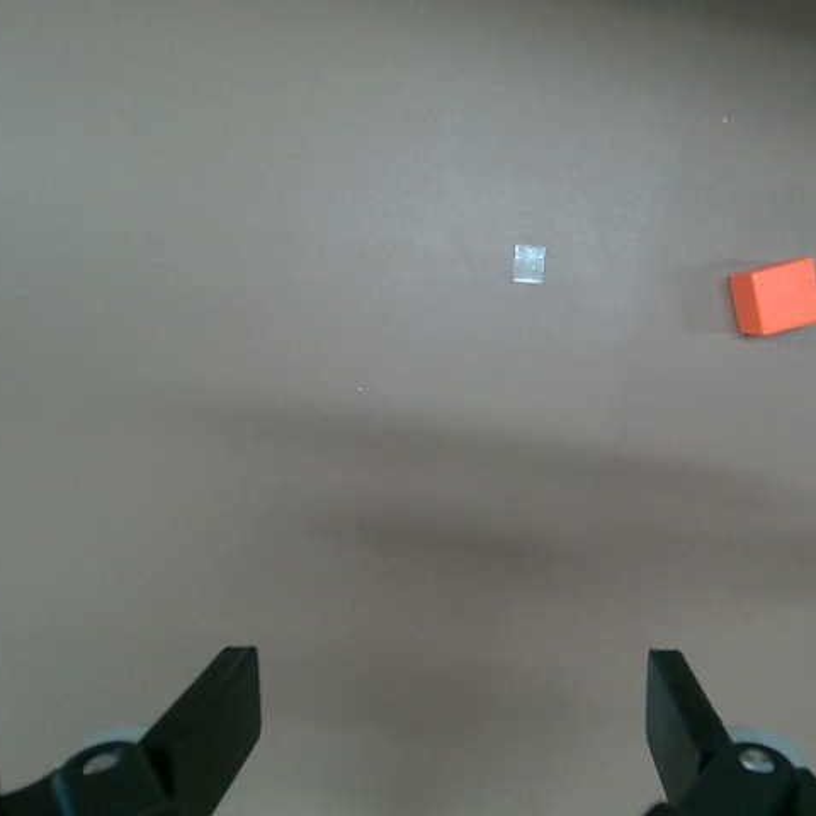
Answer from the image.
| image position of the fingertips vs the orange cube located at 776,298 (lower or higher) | lower |
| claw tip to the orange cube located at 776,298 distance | 42.8 cm |
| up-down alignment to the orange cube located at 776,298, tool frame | up by 12.1 cm |
